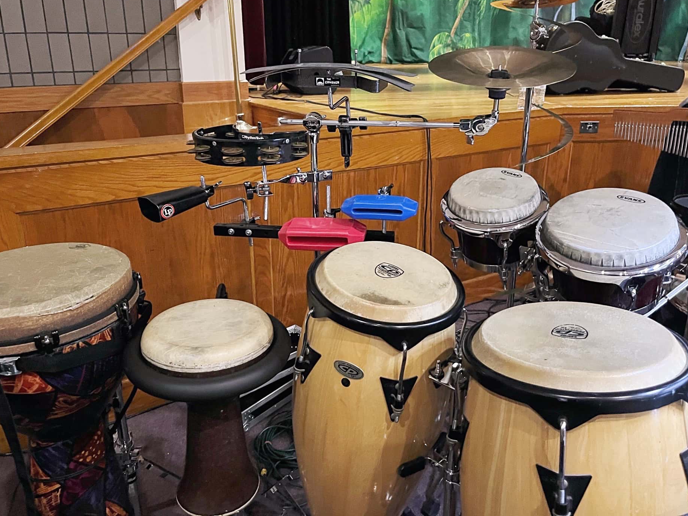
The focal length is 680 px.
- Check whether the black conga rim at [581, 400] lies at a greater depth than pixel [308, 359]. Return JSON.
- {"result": false}
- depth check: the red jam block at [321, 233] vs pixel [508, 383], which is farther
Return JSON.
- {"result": "red jam block at [321, 233]"}
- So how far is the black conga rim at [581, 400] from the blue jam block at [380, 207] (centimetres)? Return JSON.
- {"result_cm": 52.3}
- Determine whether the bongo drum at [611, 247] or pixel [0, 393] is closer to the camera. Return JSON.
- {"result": "pixel [0, 393]"}
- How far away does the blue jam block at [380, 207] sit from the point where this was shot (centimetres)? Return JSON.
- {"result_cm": 124.7}
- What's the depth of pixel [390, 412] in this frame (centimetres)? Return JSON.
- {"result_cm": 105.3}
